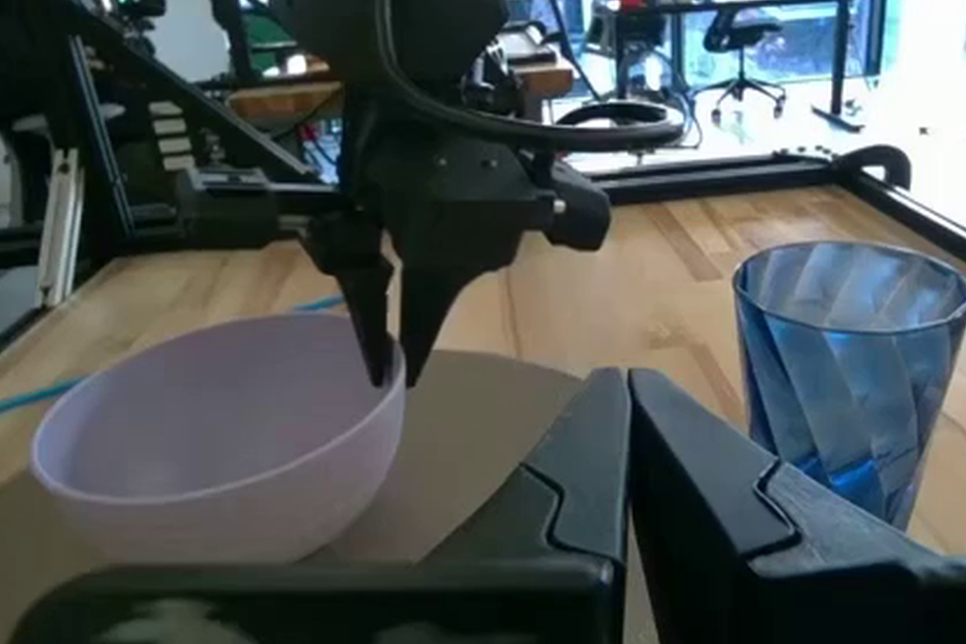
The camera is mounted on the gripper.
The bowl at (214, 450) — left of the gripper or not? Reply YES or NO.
YES
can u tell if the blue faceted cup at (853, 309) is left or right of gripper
Right
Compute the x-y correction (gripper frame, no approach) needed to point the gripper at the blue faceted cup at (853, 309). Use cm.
Right by 10.9 cm and down by 6.7 cm
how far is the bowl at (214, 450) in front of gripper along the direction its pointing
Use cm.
22.2 cm
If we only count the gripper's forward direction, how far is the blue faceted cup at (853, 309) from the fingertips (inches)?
7.7 in
